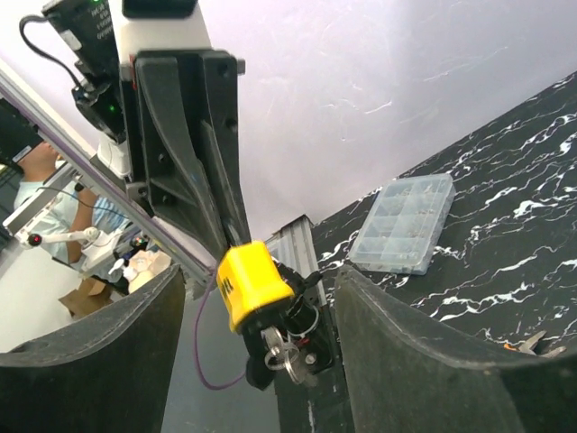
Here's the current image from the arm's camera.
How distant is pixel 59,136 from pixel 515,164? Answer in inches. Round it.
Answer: 33 in
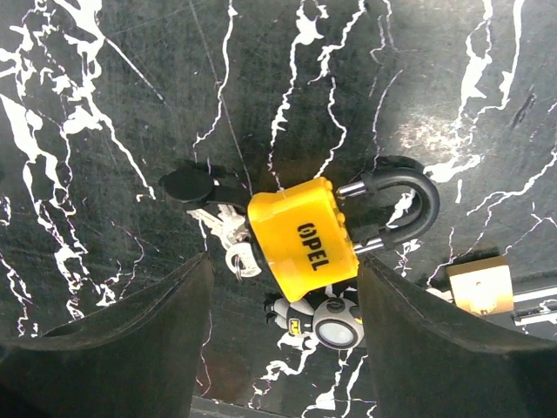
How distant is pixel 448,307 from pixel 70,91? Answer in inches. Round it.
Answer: 7 in
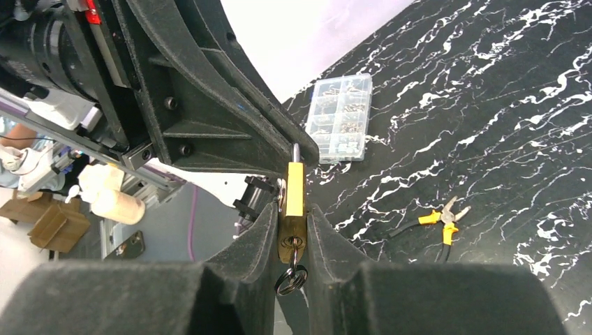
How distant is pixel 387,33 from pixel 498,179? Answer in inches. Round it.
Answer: 18 in
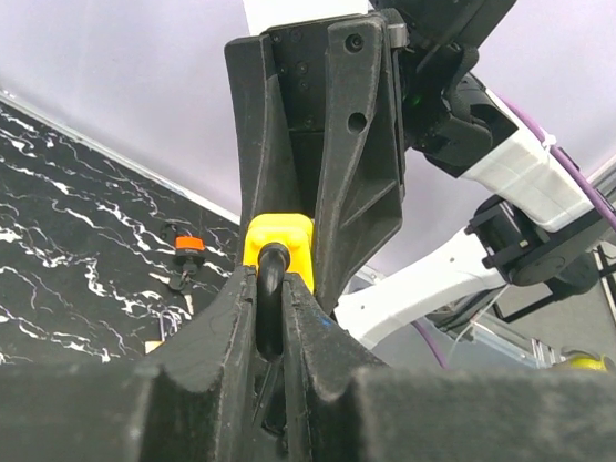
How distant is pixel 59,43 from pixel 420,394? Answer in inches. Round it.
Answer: 35 in
